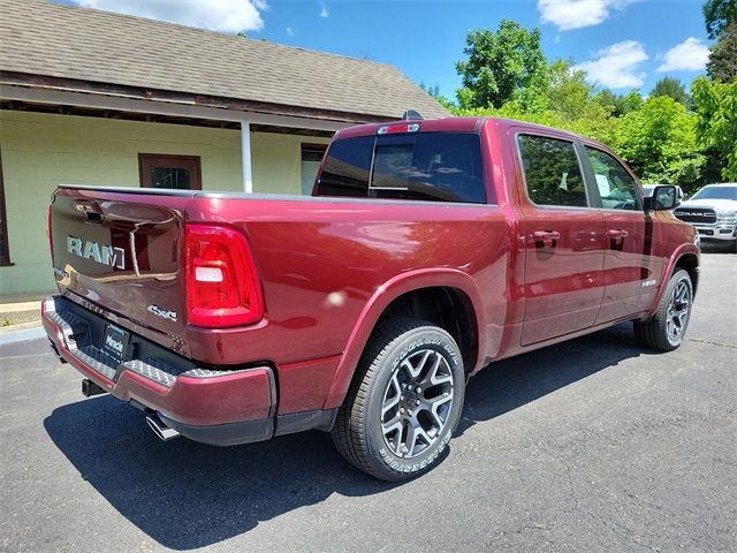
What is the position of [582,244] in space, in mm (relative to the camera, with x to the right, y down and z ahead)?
(1523, -226, 3943)

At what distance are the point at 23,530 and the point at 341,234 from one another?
1.99 m

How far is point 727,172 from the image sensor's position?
755 inches

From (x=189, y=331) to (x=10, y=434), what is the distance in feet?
7.11

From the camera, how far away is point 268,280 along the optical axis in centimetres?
229

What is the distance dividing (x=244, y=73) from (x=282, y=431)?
9.26 metres

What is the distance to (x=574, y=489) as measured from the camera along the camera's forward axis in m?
2.93

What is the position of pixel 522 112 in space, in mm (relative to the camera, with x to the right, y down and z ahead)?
(7993, -8532, 28750)

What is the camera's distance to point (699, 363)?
5.11m

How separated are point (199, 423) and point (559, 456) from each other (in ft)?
7.02

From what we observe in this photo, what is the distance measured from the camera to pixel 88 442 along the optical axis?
344 centimetres

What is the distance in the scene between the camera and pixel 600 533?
100 inches

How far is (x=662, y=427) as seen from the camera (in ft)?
12.1

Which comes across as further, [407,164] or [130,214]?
[407,164]

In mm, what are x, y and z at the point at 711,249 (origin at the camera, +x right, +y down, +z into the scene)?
(9724, -768, 15695)

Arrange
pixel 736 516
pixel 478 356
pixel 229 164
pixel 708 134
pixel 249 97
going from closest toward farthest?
1. pixel 736 516
2. pixel 478 356
3. pixel 249 97
4. pixel 229 164
5. pixel 708 134

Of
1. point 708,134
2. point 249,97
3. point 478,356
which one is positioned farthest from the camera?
point 708,134

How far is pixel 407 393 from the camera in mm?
3012

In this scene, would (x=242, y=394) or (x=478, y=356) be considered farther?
(x=478, y=356)

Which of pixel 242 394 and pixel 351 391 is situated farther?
pixel 351 391

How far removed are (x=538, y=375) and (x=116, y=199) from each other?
3624 mm

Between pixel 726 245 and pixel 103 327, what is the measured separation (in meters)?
16.4

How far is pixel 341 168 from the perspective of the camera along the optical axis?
432 centimetres
